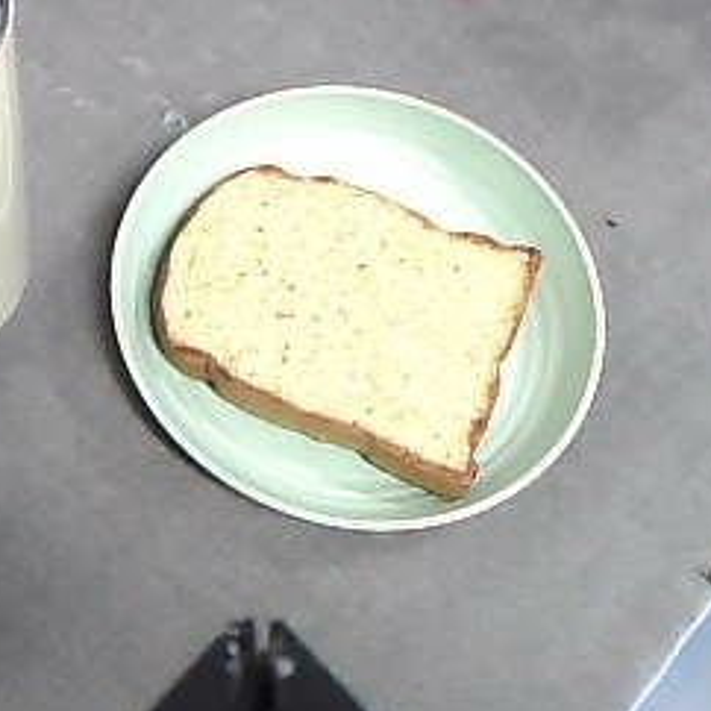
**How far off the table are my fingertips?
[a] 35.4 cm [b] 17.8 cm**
[a] 35.4 cm

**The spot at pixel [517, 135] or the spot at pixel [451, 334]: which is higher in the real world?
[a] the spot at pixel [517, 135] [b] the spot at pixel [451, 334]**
[b] the spot at pixel [451, 334]

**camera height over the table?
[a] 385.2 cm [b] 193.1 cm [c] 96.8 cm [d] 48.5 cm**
[d] 48.5 cm

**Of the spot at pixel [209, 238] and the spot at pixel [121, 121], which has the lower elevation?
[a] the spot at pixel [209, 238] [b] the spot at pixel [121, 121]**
[b] the spot at pixel [121, 121]

